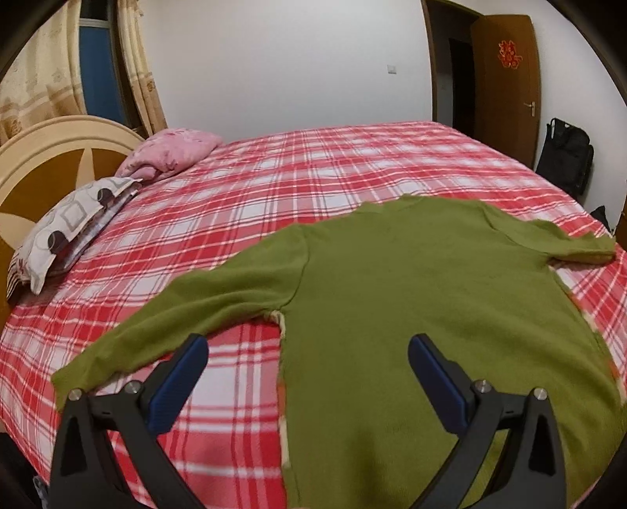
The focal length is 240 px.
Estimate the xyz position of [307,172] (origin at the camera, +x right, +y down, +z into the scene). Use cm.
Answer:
(0.2, -24.6, 59.0)

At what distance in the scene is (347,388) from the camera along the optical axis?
17.6cm

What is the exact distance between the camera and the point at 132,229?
1.615ft

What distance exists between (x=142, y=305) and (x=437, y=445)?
386 millimetres

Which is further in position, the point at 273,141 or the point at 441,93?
the point at 441,93

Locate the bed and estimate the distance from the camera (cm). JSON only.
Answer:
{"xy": [274, 188], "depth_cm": 51.2}

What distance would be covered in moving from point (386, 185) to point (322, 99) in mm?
1712

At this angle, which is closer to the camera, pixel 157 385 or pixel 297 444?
pixel 157 385

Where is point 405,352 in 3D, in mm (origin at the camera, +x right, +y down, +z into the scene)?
(90, 77, 194)

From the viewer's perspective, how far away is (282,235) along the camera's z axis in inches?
14.24

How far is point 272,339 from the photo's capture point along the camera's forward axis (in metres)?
0.23

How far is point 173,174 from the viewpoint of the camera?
2.776ft

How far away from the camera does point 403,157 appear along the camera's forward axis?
0.61 meters

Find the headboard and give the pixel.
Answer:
(47, 157)

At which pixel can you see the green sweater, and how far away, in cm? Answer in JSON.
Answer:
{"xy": [412, 298], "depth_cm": 24.1}

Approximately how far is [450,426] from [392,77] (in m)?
2.45

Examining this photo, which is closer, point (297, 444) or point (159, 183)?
point (297, 444)

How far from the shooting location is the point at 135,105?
99.7 centimetres

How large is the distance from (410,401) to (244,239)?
333mm

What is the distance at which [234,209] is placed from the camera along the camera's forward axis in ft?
1.52
